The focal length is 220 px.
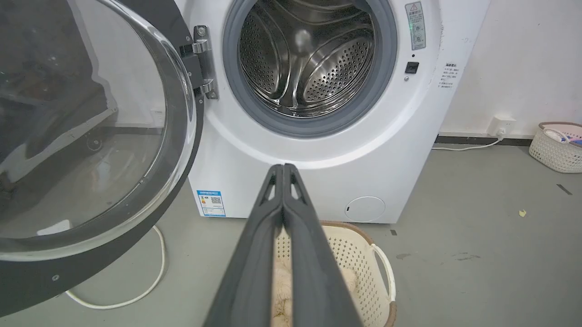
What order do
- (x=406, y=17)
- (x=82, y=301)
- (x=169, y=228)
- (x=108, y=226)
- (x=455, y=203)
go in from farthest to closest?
(x=455, y=203)
(x=169, y=228)
(x=82, y=301)
(x=406, y=17)
(x=108, y=226)

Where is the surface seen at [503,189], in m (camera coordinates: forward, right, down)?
(0.840, 0.853, 0.125)

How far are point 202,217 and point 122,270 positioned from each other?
243 mm

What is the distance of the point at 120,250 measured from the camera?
0.35 metres

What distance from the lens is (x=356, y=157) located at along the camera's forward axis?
0.54 meters

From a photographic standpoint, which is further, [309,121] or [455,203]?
[455,203]

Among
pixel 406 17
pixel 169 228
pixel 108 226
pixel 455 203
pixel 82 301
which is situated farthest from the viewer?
pixel 455 203

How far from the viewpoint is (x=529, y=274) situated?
1.855 ft

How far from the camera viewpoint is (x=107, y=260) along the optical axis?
0.33m

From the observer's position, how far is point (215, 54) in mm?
438

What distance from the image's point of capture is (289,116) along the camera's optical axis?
538 mm

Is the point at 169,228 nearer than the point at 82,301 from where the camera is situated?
No

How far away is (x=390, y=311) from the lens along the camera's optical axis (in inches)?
14.50

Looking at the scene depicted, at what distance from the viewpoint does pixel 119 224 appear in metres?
0.27

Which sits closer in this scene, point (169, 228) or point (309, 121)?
point (309, 121)

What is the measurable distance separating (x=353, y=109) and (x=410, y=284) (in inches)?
18.60

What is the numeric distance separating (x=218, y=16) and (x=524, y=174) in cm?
130.1

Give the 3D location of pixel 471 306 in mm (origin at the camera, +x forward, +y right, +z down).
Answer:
(510, 447, 364)

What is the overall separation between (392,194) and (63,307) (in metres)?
0.87

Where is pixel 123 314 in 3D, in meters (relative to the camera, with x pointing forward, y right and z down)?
(0.493, -0.380, 0.363)

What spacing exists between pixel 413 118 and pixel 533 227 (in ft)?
2.21

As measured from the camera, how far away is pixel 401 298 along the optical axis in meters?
0.53

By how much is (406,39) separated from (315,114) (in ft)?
0.77
